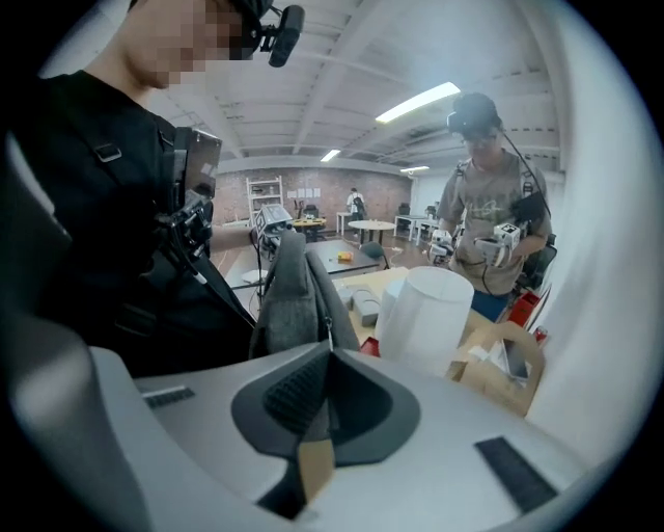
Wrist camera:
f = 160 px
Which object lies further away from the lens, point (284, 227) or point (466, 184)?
point (466, 184)
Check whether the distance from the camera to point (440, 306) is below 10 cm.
no
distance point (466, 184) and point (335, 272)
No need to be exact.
96 cm
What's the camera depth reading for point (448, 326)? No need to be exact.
19 cm
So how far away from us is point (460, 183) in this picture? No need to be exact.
60 cm
